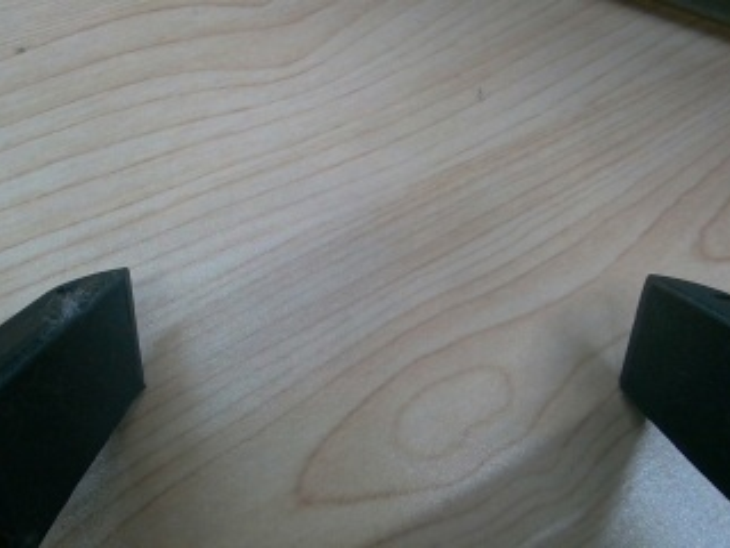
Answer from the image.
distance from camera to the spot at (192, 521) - 3.3 inches
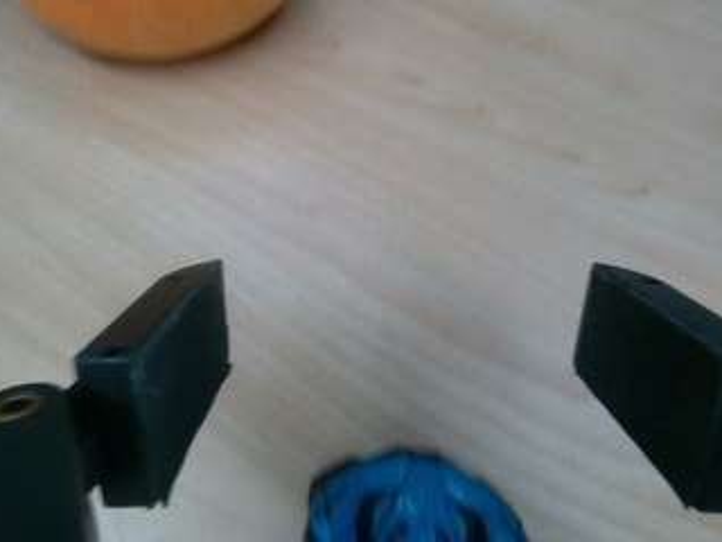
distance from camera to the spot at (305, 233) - 8.0 inches
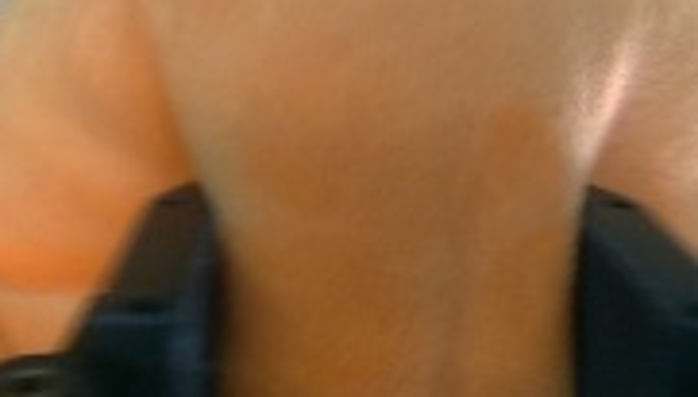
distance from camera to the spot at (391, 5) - 3.8 inches
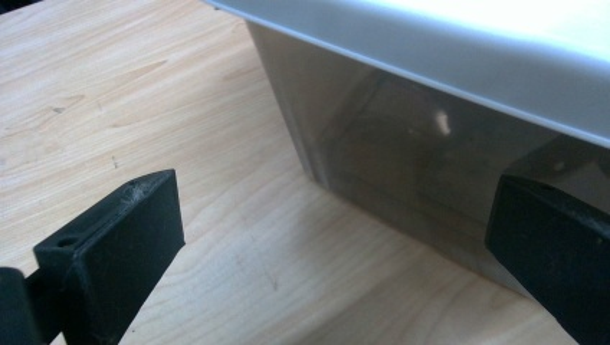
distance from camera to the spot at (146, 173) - 8.2 inches
